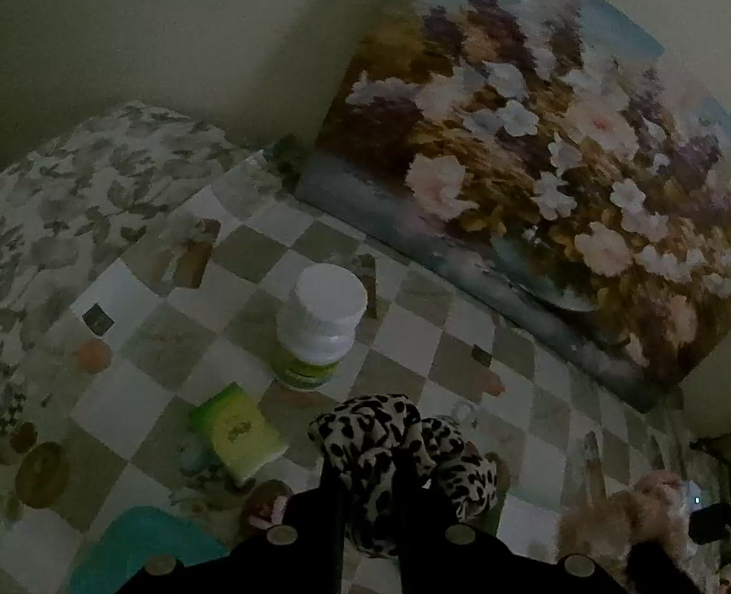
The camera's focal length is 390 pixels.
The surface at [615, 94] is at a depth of 317 millimetres.
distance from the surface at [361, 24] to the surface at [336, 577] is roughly 543 millimetres
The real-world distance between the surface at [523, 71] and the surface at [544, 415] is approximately 377 millimetres.
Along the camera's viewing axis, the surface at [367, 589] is 227 millimetres out.
